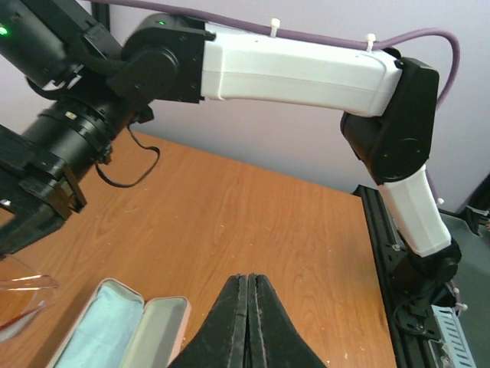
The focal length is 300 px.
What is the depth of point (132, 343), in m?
0.372
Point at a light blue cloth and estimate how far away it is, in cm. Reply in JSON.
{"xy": [97, 344], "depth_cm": 35.9}
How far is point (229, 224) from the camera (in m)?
0.598
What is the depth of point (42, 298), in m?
0.407
